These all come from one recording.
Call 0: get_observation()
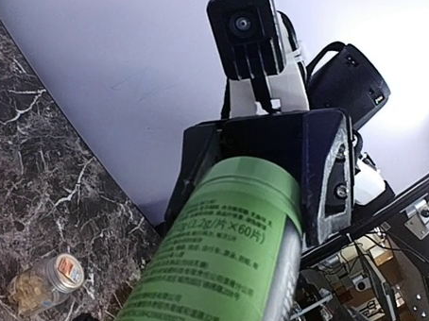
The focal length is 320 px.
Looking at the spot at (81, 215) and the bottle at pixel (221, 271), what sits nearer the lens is the bottle at pixel (221, 271).
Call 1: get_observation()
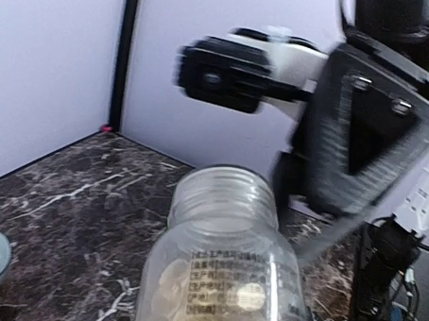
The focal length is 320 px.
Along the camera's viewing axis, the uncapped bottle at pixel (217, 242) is 8 cm out.
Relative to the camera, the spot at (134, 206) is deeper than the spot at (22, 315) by 27 cm.
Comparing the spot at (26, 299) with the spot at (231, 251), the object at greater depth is the spot at (26, 299).
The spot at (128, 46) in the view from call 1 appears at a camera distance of 83 cm.
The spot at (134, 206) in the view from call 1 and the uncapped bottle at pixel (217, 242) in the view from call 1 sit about 56 cm from each other.
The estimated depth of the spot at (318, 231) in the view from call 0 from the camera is 12 cm.
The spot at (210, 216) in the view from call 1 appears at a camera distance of 10 cm.
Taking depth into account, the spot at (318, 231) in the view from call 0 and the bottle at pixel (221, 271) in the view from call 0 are 5 cm apart.
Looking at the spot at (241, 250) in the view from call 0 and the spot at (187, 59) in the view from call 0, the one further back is the spot at (187, 59) in the view from call 0.
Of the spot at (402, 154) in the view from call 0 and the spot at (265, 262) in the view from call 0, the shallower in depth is the spot at (265, 262) in the view from call 0.
